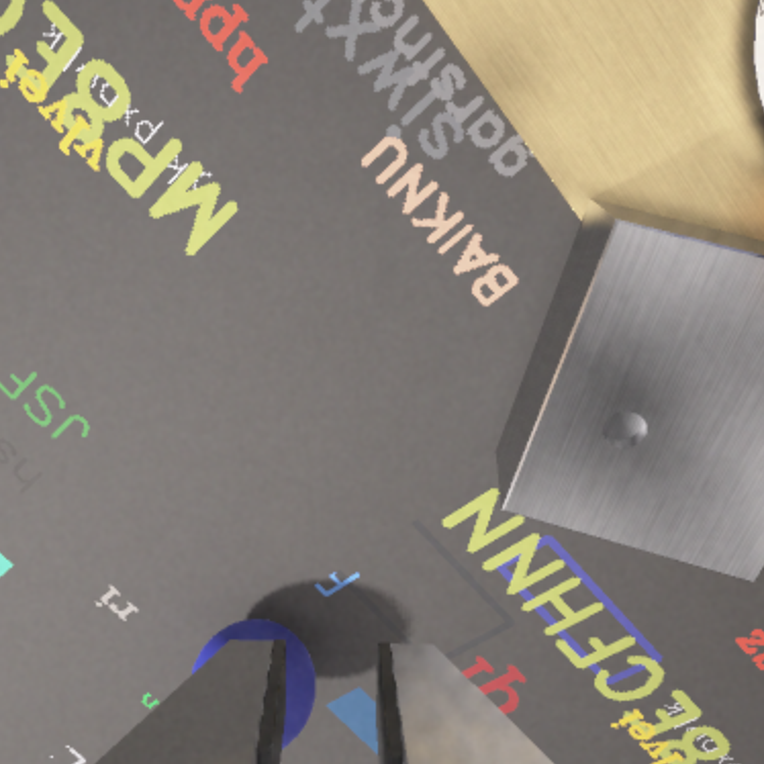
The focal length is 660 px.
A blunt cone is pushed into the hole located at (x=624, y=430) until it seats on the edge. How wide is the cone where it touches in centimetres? 0.9
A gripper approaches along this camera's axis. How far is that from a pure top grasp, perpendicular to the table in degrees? 24
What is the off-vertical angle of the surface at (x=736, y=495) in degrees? 90
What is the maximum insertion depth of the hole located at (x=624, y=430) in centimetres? 0.4
